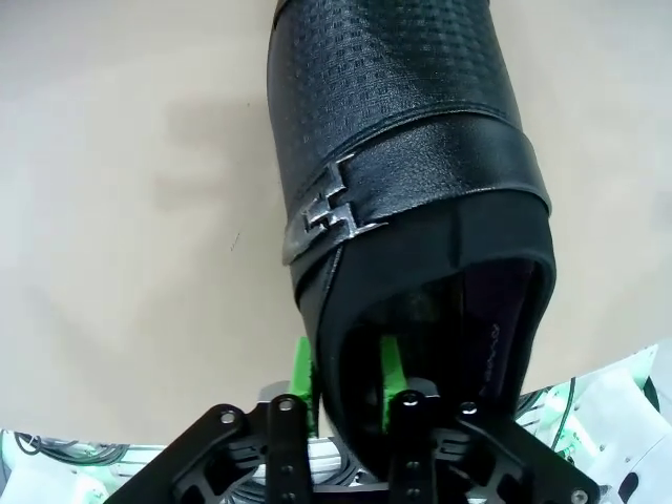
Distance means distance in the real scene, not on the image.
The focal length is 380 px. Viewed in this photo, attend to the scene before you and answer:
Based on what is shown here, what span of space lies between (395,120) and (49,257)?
0.613ft

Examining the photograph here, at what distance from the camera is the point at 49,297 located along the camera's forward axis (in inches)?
6.72

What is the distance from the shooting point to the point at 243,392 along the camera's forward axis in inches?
7.91

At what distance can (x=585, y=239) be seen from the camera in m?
0.195

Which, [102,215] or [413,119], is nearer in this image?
[413,119]

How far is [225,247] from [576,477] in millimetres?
164

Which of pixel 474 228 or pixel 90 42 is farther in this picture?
pixel 90 42

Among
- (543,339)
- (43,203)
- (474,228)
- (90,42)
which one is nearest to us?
(474,228)

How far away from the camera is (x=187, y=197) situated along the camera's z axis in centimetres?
16.4

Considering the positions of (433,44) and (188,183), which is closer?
(433,44)

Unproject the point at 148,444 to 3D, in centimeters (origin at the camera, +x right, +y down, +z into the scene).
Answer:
(-12.4, 12.6, 20.9)

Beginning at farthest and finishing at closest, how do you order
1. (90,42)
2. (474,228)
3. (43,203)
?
(43,203) > (90,42) > (474,228)

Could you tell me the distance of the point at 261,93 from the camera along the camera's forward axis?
6.04 inches

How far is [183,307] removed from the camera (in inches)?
7.12

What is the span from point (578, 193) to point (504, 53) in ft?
0.293

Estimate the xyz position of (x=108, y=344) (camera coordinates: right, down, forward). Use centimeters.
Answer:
(-12.8, 5.1, 18.4)

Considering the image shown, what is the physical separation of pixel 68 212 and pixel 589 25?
0.302m

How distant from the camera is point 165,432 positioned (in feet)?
0.677

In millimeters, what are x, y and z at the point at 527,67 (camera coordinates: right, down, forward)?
(98, -95, 160)

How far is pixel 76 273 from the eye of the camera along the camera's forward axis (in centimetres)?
16.9

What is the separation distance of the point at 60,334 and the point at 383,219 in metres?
0.201

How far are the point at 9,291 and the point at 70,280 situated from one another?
5.4 cm

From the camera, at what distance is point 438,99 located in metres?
0.095
